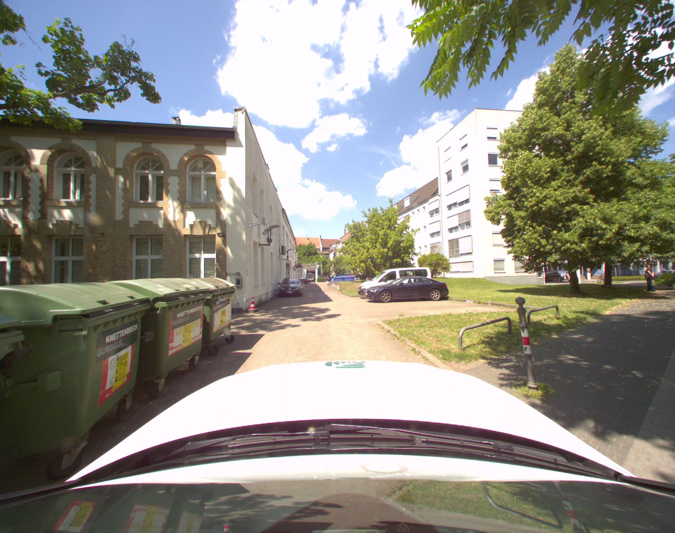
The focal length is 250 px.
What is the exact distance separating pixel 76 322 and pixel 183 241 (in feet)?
32.8

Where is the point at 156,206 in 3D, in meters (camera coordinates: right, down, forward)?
(-7.77, -2.41, 10.54)

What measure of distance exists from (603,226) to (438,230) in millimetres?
26128

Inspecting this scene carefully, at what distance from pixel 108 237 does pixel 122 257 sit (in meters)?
0.92

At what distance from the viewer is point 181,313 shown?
3.54m

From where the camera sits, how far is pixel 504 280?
1124 inches

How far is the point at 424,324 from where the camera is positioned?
6594mm

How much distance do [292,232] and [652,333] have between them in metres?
37.6

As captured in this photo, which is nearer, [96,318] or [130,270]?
[96,318]

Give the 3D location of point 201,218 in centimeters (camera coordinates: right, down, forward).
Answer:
(-603, -196, 1080)

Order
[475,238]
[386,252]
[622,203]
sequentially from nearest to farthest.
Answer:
[622,203] < [386,252] < [475,238]

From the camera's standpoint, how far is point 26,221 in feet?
32.4

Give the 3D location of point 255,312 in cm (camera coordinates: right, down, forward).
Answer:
(-359, 192, 1041)

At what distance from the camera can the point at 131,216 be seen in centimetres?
1046

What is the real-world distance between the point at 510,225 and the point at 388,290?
30.2 ft

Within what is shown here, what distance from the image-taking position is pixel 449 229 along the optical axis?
34.4 m

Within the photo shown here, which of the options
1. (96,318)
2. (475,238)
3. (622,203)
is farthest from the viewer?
(475,238)

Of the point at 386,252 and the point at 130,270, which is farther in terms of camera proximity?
the point at 386,252

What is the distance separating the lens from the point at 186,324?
3.62m

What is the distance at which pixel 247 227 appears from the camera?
11.1 meters

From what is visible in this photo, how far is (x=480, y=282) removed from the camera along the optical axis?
2480 cm

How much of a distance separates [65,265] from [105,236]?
2.90 m
